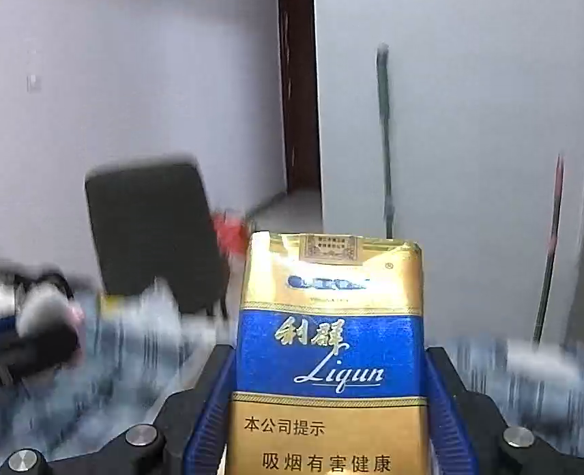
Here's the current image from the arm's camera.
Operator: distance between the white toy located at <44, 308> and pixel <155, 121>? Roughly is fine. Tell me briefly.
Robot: Estimated: 256cm.
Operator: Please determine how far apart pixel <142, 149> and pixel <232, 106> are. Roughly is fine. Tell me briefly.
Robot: approx 119cm
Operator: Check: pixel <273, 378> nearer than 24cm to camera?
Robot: yes
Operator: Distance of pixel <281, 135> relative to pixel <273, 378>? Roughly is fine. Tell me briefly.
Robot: 431cm or so.
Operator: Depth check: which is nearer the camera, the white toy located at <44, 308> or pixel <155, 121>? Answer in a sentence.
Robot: It's the white toy located at <44, 308>.
